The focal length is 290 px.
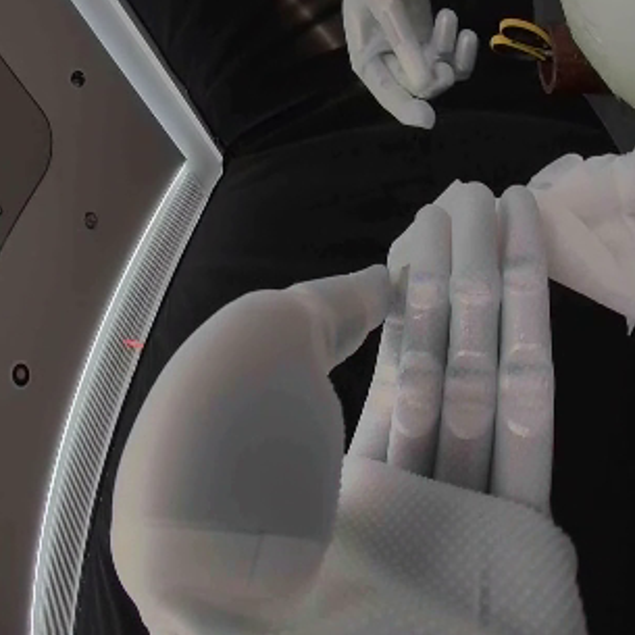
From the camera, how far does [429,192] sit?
773 millimetres

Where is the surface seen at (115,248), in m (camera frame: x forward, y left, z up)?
(1.079, 0.905, 0.251)

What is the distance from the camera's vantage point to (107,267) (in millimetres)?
1052

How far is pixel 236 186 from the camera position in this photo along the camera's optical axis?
1.34m

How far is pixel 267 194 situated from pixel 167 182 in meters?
0.56

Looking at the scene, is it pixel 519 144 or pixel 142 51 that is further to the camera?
pixel 142 51

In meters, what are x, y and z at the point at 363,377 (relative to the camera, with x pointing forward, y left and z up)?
(0.657, -0.108, -0.114)

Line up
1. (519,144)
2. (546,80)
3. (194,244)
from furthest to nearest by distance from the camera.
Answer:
(194,244) → (519,144) → (546,80)

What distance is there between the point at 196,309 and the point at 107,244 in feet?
1.63

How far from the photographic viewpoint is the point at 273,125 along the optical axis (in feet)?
4.23

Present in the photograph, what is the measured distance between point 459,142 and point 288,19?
76.8cm

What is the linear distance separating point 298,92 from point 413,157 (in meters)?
0.62

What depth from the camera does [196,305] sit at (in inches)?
44.01

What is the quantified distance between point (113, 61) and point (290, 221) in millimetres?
1144

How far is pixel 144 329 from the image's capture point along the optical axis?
119.6cm

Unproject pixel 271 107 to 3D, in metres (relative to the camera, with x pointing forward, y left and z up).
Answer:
(1.222, 0.226, 0.810)

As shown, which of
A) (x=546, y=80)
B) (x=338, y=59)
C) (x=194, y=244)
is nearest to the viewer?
(x=546, y=80)

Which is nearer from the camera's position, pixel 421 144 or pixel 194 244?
pixel 421 144

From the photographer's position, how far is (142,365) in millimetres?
1165

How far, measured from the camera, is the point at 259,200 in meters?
1.18

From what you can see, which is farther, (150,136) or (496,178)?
(150,136)

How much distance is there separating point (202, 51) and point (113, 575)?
6.112 ft

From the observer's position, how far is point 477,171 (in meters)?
0.72
